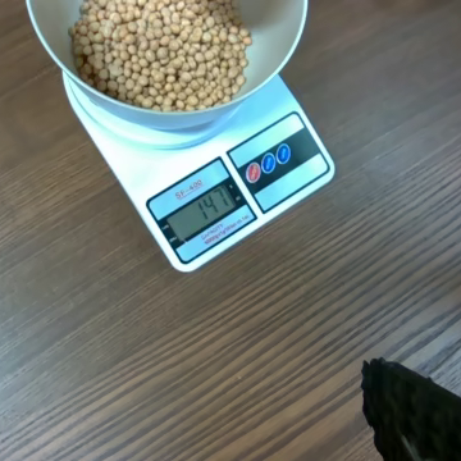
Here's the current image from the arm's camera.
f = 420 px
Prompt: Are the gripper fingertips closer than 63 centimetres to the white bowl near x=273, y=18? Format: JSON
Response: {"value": true}

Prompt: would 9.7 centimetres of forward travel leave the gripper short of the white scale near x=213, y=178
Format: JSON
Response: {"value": true}

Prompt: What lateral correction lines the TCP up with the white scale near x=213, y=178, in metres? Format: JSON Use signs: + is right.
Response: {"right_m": 0.024}

